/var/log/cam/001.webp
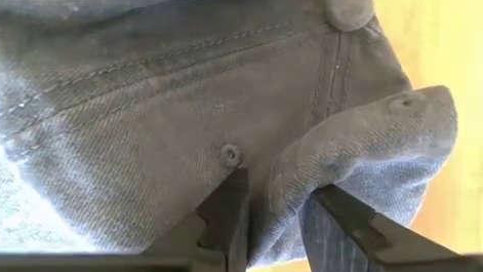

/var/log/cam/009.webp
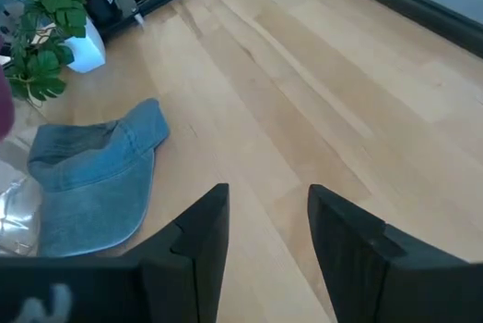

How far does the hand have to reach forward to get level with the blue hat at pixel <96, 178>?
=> Roughly 22 centimeters
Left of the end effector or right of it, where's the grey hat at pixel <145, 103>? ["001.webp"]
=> Left
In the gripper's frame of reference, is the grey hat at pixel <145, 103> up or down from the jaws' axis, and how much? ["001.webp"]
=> 3 centimeters up
